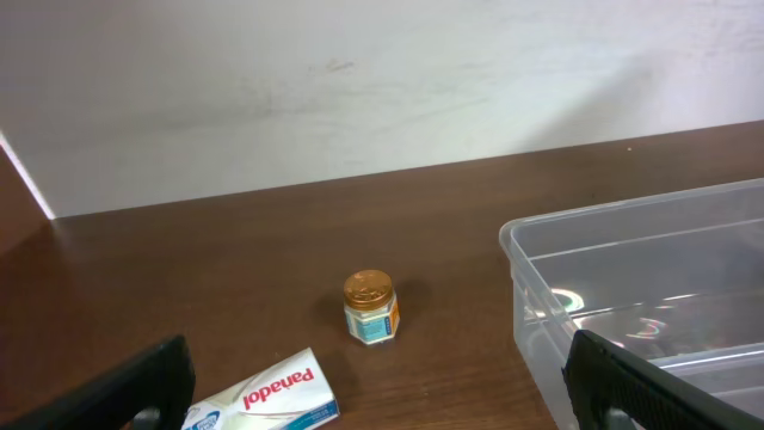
1. how far is the jar from the camera along each axis (x right, y up, z forward)? give three numbers in centimeters.
-0.7, -8.0, 30.7
